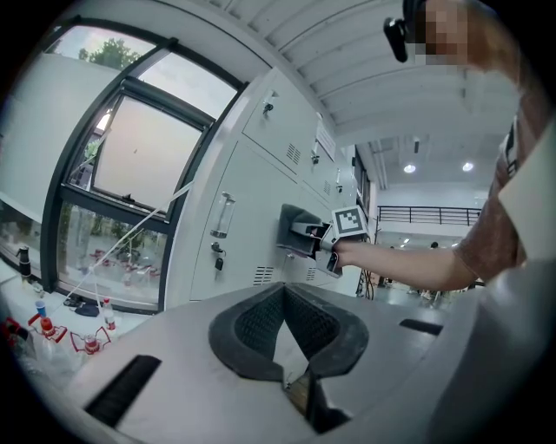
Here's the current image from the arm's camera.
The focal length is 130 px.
With point <258, 160> set to zero depth, point <281, 251> sits at three inches.
Measured from the camera, the closer of point <308, 335> and point <274, 179> is point <308, 335>.
Comparing how far point <259, 328> and point <309, 253> are from the camera, the nearer is point <259, 328>.
From where the picture was taken, the cloth at <291, 228> is about fourteen inches away.
